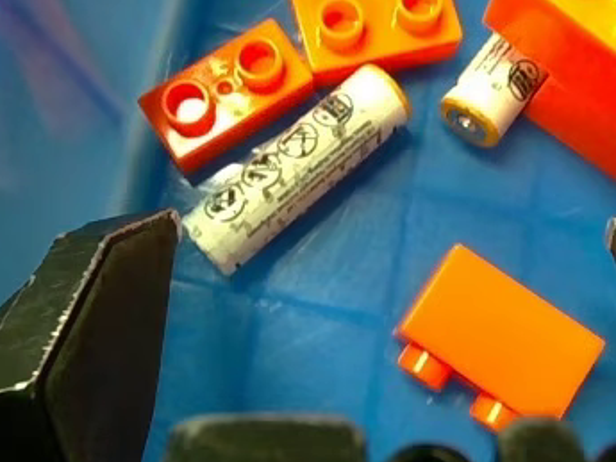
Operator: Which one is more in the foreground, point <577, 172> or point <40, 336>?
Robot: point <40, 336>
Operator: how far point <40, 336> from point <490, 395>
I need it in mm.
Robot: 78
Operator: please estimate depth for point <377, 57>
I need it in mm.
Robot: 131
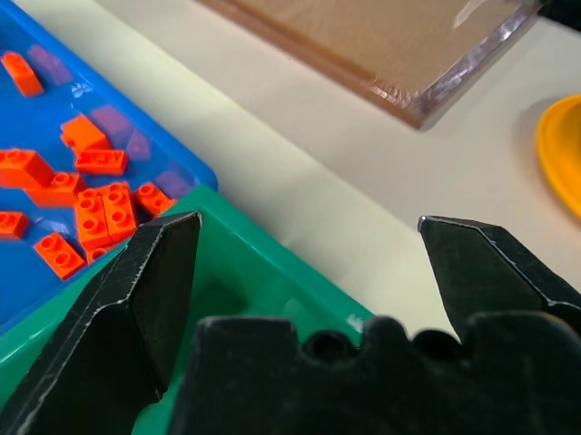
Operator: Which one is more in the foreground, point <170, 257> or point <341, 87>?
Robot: point <170, 257>
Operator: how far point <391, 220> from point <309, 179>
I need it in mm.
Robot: 64
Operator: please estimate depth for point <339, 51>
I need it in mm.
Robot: 323
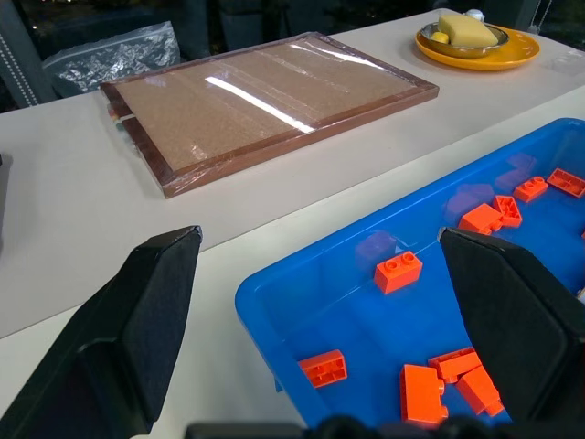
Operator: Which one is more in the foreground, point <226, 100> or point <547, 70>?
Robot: point <226, 100>
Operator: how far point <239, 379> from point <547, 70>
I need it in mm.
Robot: 607
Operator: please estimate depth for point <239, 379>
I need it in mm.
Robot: 204
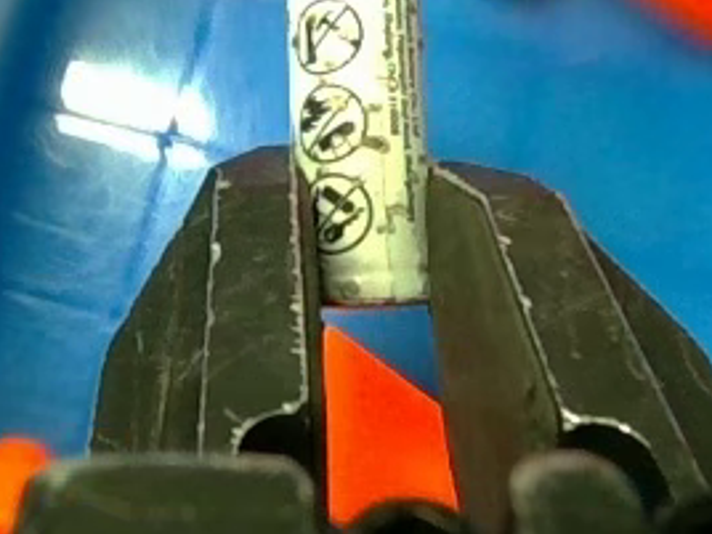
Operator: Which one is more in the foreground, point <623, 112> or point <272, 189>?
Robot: point <272, 189>
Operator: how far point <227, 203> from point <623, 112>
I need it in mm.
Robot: 87
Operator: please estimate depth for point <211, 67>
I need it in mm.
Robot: 156
